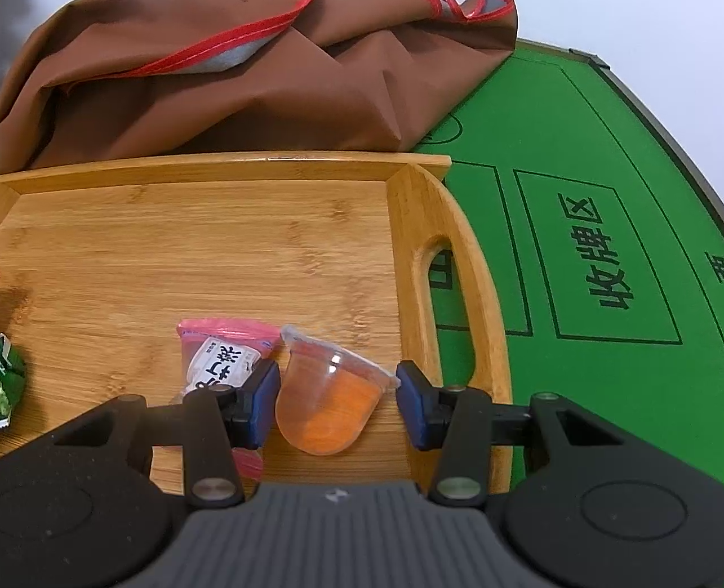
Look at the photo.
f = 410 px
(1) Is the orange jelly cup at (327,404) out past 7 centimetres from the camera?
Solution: yes
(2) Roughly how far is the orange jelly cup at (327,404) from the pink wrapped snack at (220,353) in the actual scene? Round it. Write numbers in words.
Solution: five centimetres
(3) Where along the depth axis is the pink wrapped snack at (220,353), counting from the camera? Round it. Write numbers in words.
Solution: fifteen centimetres
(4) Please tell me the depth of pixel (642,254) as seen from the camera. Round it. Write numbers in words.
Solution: twenty-five centimetres
